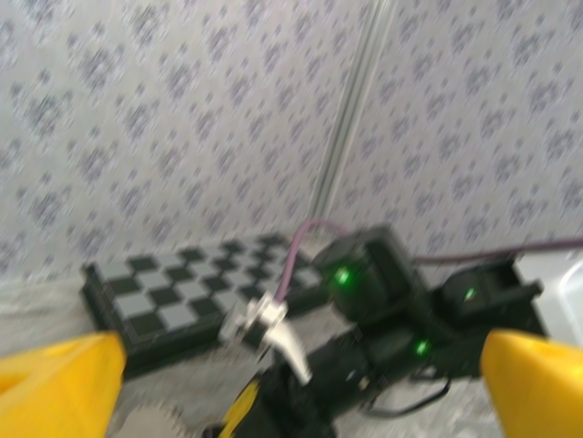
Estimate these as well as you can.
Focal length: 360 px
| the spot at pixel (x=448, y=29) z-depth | 69.2 centimetres |
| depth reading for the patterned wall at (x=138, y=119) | 52.6 centimetres |
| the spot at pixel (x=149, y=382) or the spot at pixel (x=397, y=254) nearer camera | The spot at pixel (x=397, y=254) |
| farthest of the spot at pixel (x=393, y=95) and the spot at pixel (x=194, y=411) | The spot at pixel (x=393, y=95) |
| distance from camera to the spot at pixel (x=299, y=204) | 91.2 centimetres |
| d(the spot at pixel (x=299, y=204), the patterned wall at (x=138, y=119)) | 46.9 centimetres |
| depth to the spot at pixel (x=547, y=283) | 23.4 centimetres |
